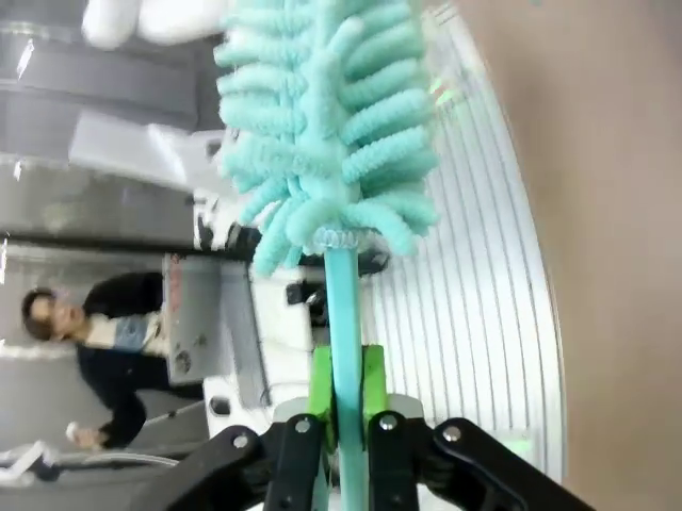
**Which is further off, the spot at (409, 108) or the spot at (97, 199)?**
spot at (97, 199)

**What's the range from the camera to the spot at (577, 253) in cm? Just the number.**
35.6

**From the camera, how far is the teal fluffy duster seen at (320, 118) in cm? Just the number.**
9.8

**Depth estimate for the spot at (352, 211), please. (Unit: cm) Just the number.**
10.3

